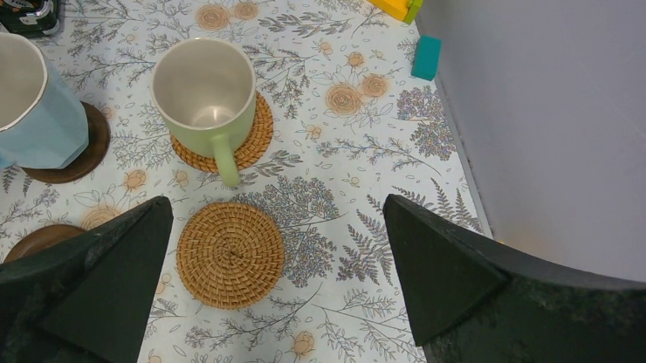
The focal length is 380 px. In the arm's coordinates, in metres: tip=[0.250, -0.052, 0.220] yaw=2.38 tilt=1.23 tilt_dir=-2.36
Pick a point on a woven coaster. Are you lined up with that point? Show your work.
Woven coaster: at (230, 243)
Spot straight below the gripper: (267, 257)
Offset right in the picture ≈ -0.034 m
Offset up in the picture ≈ 0.013 m
Picture right, in the arm's axes = (cos(yaw), sin(yaw)) = (cos(2.38), sin(2.38)) = (-0.724, 0.690)
Picture up, in the arm's axes = (-sin(yaw), cos(yaw)) = (-0.690, -0.724)
Move = offset right × picture right + offset up × picture up = -0.034 × (-0.724, 0.690) + 0.013 × (-0.690, -0.724) = (0.016, -0.033) m
Target = tip + move = (0.250, -0.052) + (0.016, -0.033) = (0.266, -0.085) m
Distance to move = √(0.016² + (-0.033)²) = 0.037 m
Lined up (within 0.02 m)? 0.037 ≥ 0.02, so no
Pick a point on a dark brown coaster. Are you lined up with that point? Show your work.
Dark brown coaster: at (92, 155)
Spot straight below the gripper: (267, 257)
Offset right in the picture ≈ -0.175 m
Offset up in the picture ≈ 0.096 m
Picture right, in the arm's axes = (cos(yaw), sin(yaw)) = (cos(2.38), sin(2.38)) = (-0.724, 0.690)
Picture up, in the arm's axes = (-sin(yaw), cos(yaw)) = (-0.690, -0.724)
Move = offset right × picture right + offset up × picture up = -0.175 × (-0.724, 0.690) + 0.096 × (-0.690, -0.724) = (0.060, -0.190) m
Target = tip + move = (0.250, -0.052) + (0.060, -0.190) = (0.310, -0.242) m
Distance to move = √(0.060² + (-0.190)²) = 0.199 m
Lined up (within 0.02 m)? 0.199 ≥ 0.02, so no
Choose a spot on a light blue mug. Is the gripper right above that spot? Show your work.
Light blue mug: at (4, 105)
Spot straight below the gripper: (267, 257)
Offset right in the picture ≈ -0.212 m
Offset up in the picture ≈ 0.109 m
Picture right, in the arm's axes = (cos(yaw), sin(yaw)) = (cos(2.38), sin(2.38)) = (-0.724, 0.690)
Picture up, in the arm's axes = (-sin(yaw), cos(yaw)) = (-0.690, -0.724)
Move = offset right × picture right + offset up × picture up = -0.212 × (-0.724, 0.690) + 0.109 × (-0.690, -0.724) = (0.078, -0.225) m
Target = tip + move = (0.250, -0.052) + (0.078, -0.225) = (0.328, -0.277) m
Distance to move = √(0.078² + (-0.225)²) = 0.238 m
Lined up (within 0.02 m)? 0.238 ≥ 0.02, so no
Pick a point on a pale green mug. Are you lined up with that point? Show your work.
Pale green mug: at (205, 72)
Spot straight below the gripper: (267, 257)
Offset right in the picture ≈ -0.057 m
Offset up in the picture ≈ 0.150 m
Picture right, in the arm's axes = (cos(yaw), sin(yaw)) = (cos(2.38), sin(2.38)) = (-0.724, 0.690)
Picture up, in the arm's axes = (-sin(yaw), cos(yaw)) = (-0.690, -0.724)
Move = offset right × picture right + offset up × picture up = -0.057 × (-0.724, 0.690) + 0.150 × (-0.690, -0.724) = (-0.062, -0.148) m
Target = tip + move = (0.250, -0.052) + (-0.062, -0.148) = (0.188, -0.200) m
Distance to move = √((-0.062)² + (-0.148)²) = 0.160 m
Lined up (within 0.02 m)? 0.160 ≥ 0.02, so no
